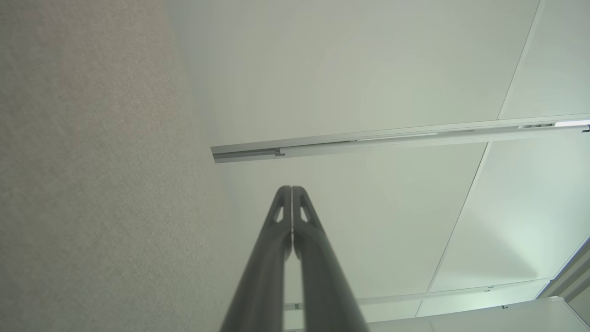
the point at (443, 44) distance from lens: 63.7 centimetres
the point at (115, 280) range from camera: 17.6 centimetres
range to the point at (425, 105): 73.2 centimetres
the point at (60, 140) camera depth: 14.3 centimetres
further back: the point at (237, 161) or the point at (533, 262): the point at (533, 262)
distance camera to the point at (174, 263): 25.3 centimetres
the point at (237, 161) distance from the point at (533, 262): 171.8 centimetres
